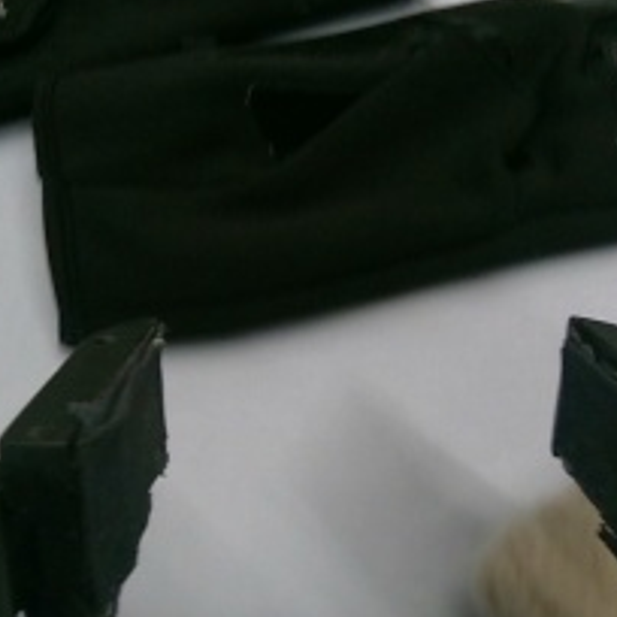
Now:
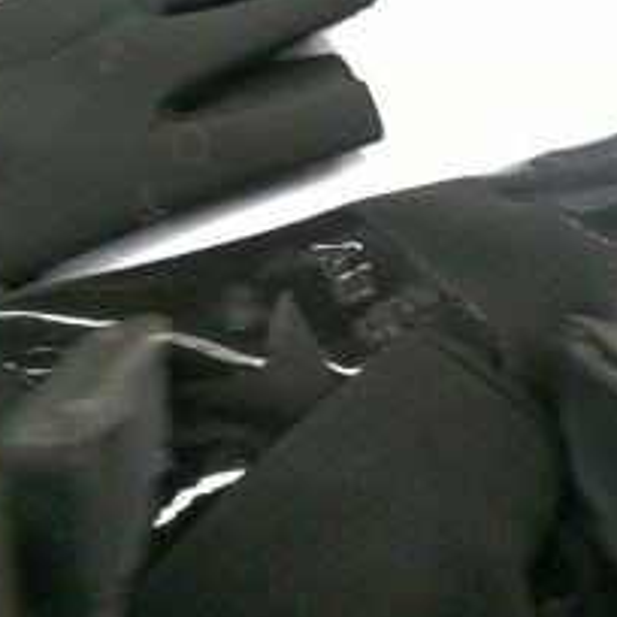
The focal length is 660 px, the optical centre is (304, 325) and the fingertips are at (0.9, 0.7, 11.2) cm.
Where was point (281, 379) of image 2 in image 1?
[382, 66]
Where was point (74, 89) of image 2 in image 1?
out of view
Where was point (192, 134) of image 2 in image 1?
out of view
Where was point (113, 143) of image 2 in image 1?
out of view
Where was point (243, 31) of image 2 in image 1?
out of view
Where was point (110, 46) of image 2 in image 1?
out of view
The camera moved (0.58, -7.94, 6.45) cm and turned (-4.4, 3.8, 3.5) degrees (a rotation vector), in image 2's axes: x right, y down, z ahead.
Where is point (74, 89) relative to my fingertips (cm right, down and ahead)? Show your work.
In image 1: out of view, so can't triangulate
Depth by eye: about 10.7 cm
Right of the camera = (x - centre x) * depth / focal length = (74 - 304) * 10.7 / 660 = -3.7 cm
Down from the camera = (y - centre y) * depth / focal length = (89 - 325) * 10.7 / 660 = -3.8 cm
From the fingertips = (right, down, depth) - fingertips = (-3.7, -3.8, 10.7) - (0.9, 0.7, 11.2) = (-4.6, -4.5, -0.5) cm
Is that point where the fingertips would close? no
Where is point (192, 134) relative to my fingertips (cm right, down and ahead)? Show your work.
In image 1: out of view, so can't triangulate
Depth by eye: about 11.0 cm
Right of the camera = (x - centre x) * depth / focal length = (192 - 304) * 11.0 / 660 = -1.9 cm
Down from the camera = (y - centre y) * depth / focal length = (134 - 325) * 11.0 / 660 = -3.2 cm
From the fingertips = (right, down, depth) - fingertips = (-1.9, -3.2, 11.0) - (0.9, 0.7, 11.2) = (-2.8, -3.9, -0.2) cm
Is that point where the fingertips would close? no
